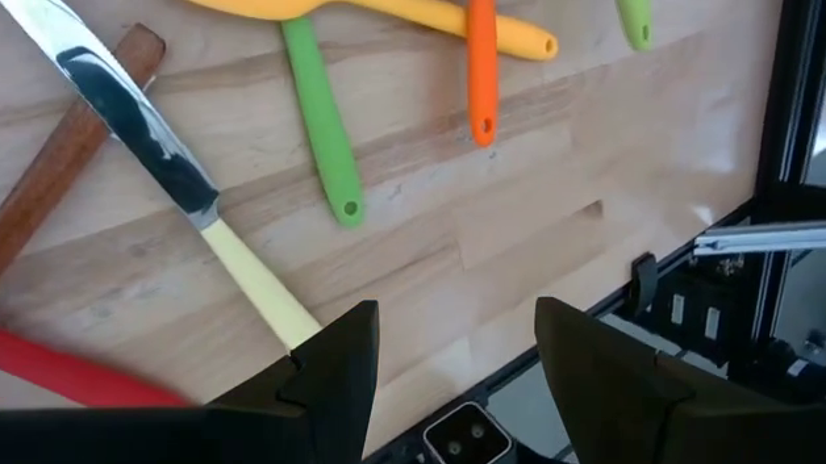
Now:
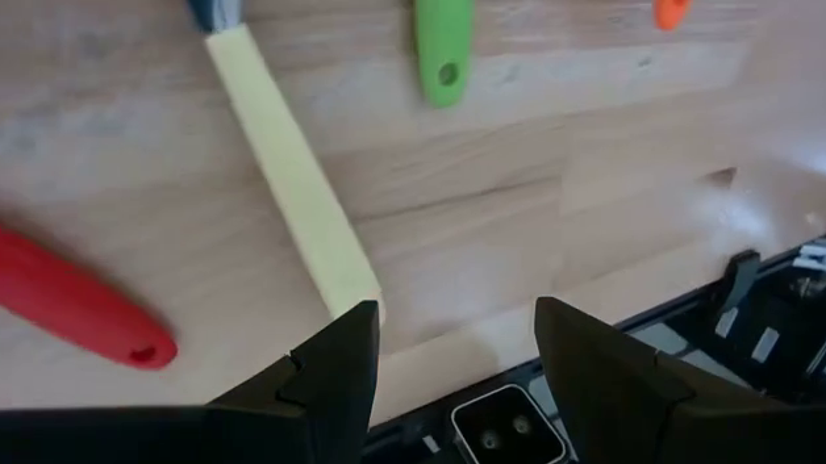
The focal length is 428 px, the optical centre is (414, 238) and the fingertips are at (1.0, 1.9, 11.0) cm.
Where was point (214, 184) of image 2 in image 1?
[216, 307]
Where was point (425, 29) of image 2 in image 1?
[329, 185]
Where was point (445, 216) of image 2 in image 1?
[377, 290]
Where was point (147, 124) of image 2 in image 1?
[172, 284]
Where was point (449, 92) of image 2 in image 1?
[354, 218]
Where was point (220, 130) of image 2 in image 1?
[214, 276]
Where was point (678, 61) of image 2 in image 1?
[518, 148]
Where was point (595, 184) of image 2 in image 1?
[486, 241]
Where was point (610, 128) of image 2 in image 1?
[483, 202]
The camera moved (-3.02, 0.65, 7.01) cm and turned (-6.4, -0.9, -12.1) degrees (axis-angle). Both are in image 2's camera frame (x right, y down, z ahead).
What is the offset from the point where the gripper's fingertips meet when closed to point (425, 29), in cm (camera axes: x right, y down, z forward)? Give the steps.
Same point in image 1: (329, 185)
Lens distortion: small
Corrected for the turn = (329, 185) rotated by (6.4, 0.9, 12.1) degrees = (352, 120)
Parallax in y = 120 − 29 = 91 px
Pixels from centre = 120 − 238 = -118 px
Depth = (focal length × move down − pixels from centre × move ahead) / parallax = (428 × 0.65 − (-118) × 7.01) / 91 = (278.2 − (-827.18)) / 91 = 1105.38 / 91 = 12.1 cm
Right of the camera = (x − centre x) × depth / focal length = (425 − 414) × 12.1 / 428 = 0.3 cm
Down from the camera = (y − centre y) × depth / focal length = (29 − 238) × 12.1 / 428 = -5.9 cm
Offset = (right, down, depth) − fingertips = (0.3, -5.9, 12.1) − (1.0, 1.9, 11.0) = (-0.7, -7.8, 1.1) cm
If I closed now, would that point be between the fingertips? no
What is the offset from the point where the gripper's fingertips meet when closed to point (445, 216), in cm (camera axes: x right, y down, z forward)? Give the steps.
Same point in image 1: (377, 290)
Lens distortion: small
Corrected for the turn = (377, 290) rotated by (6.4, 0.9, 12.1) degrees = (379, 234)
Parallax in x = 379 − 445 = -66 px
Pixels from centre = 379 − 414 = -35 px
Depth = (focal length × move right − pixels from centre × move ahead) / parallax = (428 × (-3.02) − (-35) × 7.01) / (-66) = (-1292.56 − (-245.35)) / (-66) = -1047.21 / (-66) = 15.9 cm
Right of the camera = (x − centre x) × depth / focal length = (445 − 414) × 15.9 / 428 = 1.2 cm
Down from the camera = (y − centre y) × depth / focal length = (216 − 238) × 15.9 / 428 = -0.8 cm
Offset = (right, down, depth) − fingertips = (1.2, -0.8, 15.9) − (1.0, 1.9, 11.0) = (0.2, -2.7, 4.9) cm
If I closed now, would that point be between the fingertips? no
